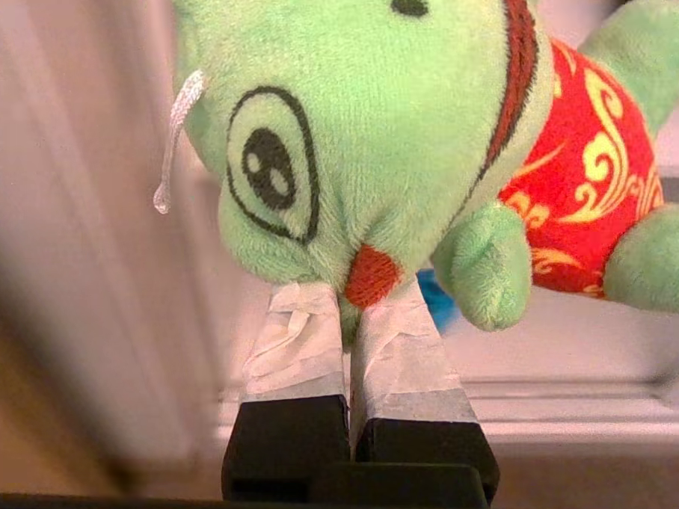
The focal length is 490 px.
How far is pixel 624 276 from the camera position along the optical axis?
0.143m

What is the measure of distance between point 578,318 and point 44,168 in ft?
2.998

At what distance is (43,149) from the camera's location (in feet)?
1.075

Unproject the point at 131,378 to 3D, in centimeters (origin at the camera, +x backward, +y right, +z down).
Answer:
(-54.9, -24.4, 14.6)

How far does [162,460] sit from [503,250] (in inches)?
29.08

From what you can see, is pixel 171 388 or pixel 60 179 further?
pixel 171 388

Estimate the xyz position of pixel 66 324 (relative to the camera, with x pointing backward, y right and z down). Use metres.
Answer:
(-0.463, -0.275, 0.070)

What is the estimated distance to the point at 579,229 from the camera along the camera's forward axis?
138 mm

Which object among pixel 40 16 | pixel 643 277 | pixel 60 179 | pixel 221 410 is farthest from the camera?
pixel 221 410

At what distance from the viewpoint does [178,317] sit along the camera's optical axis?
538 mm

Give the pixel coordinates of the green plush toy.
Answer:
[379, 137]

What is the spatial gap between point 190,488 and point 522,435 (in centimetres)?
52.7

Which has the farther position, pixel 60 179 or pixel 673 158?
pixel 673 158

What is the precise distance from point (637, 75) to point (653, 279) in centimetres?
6.1

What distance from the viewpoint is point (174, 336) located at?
21.23 inches

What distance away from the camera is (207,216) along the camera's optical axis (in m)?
0.542

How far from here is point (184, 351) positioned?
1.832 feet

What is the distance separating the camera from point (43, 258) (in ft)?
1.307
